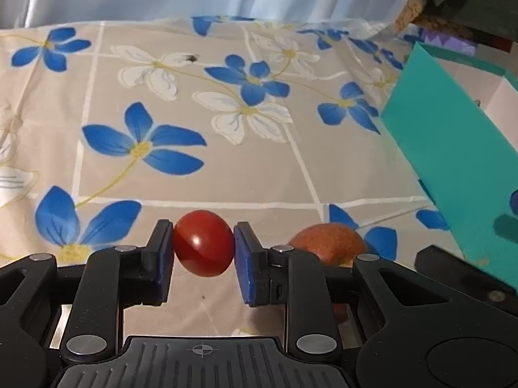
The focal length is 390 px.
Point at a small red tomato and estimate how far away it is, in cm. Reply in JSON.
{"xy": [204, 241], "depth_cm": 13.4}
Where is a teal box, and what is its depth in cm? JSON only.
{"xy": [476, 137], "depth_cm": 30.0}
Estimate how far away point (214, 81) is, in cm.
44.4
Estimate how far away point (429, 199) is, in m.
0.355
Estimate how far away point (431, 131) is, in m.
0.368
